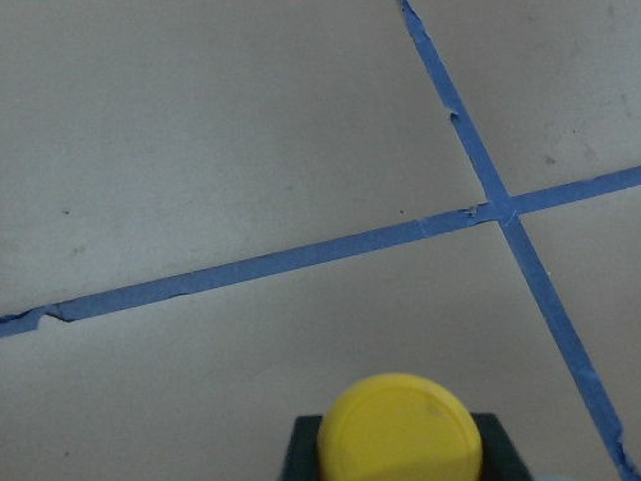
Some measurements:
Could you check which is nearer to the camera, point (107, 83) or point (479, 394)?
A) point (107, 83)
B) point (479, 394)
B
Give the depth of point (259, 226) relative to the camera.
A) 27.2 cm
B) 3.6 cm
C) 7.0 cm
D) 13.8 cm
A
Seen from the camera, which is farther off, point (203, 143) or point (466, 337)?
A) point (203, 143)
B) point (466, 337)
A
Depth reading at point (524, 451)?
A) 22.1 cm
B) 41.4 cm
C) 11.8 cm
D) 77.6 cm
A
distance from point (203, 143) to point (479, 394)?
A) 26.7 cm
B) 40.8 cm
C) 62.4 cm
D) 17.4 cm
D
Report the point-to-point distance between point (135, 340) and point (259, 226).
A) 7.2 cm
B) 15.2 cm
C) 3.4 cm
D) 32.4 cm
A
